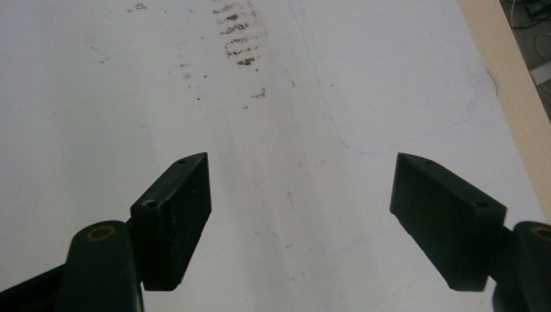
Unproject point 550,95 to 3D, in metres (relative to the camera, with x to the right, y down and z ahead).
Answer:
(1.179, -0.257, 1.205)

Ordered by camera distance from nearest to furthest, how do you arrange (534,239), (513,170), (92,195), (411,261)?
(534,239), (92,195), (411,261), (513,170)

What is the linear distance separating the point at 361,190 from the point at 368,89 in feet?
0.332

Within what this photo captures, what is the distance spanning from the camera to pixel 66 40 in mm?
229

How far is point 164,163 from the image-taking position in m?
0.230

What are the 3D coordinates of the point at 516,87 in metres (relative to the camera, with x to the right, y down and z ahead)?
(0.304, -0.086, 0.353)

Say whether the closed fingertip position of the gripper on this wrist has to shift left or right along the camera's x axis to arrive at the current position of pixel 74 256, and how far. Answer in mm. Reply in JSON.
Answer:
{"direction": "left", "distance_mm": 50}

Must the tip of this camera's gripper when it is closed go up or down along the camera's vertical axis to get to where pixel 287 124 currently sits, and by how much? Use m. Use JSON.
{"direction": "up", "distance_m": 0.035}

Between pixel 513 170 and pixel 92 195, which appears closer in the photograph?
pixel 92 195

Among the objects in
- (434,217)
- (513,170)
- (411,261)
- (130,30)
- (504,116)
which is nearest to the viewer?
(434,217)

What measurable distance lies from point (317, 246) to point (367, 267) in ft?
0.167

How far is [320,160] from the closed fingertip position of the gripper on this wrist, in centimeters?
15.0

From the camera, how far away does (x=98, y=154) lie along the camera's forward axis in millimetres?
221

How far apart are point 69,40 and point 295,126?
0.201m

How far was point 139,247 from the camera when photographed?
0.228 feet

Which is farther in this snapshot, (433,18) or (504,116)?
(504,116)

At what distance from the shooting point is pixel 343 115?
0.271 metres

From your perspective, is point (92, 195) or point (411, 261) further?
point (411, 261)

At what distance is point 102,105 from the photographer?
226 millimetres

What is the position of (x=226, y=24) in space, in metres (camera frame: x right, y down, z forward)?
(-0.045, -0.121, 0.260)

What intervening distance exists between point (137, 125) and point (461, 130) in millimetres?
319

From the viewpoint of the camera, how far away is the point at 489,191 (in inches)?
11.61

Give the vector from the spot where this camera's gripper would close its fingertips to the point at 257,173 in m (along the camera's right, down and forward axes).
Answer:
(-0.024, 0.009, 0.132)

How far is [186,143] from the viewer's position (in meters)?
0.236

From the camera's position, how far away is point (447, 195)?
0.246 ft

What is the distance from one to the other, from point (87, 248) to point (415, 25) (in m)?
0.352

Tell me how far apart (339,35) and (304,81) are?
0.064 meters
